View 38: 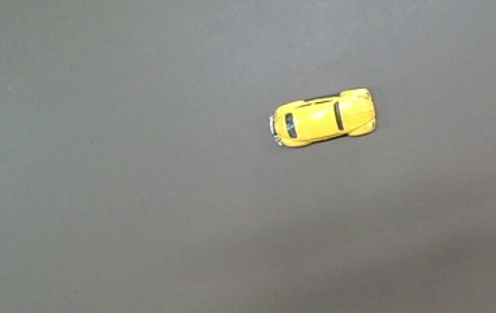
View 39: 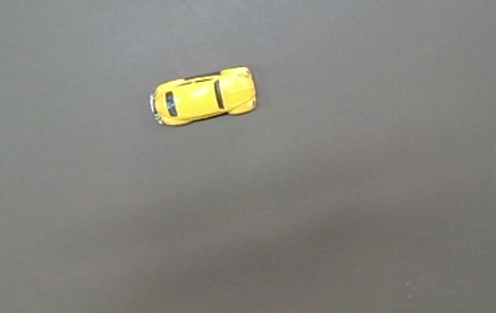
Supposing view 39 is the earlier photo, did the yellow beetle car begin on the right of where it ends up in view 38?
no

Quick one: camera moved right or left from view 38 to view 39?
right

